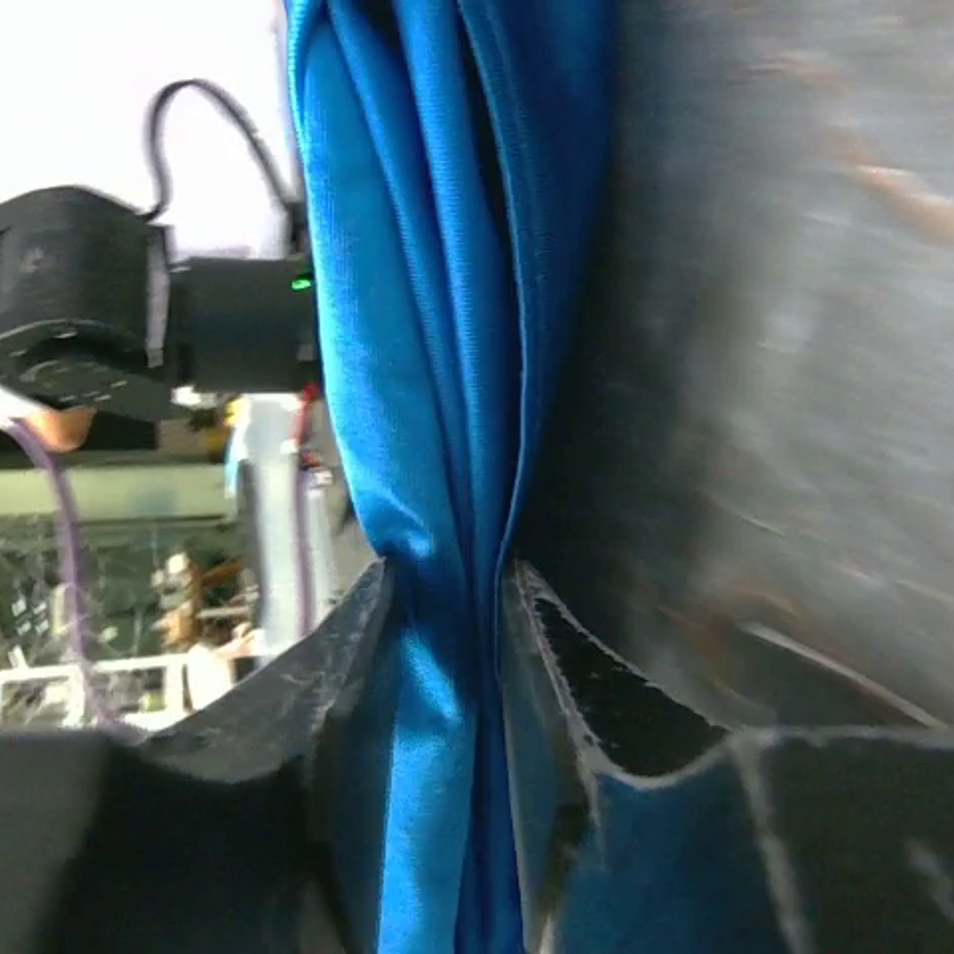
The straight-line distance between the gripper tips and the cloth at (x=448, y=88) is 8.0 cm.
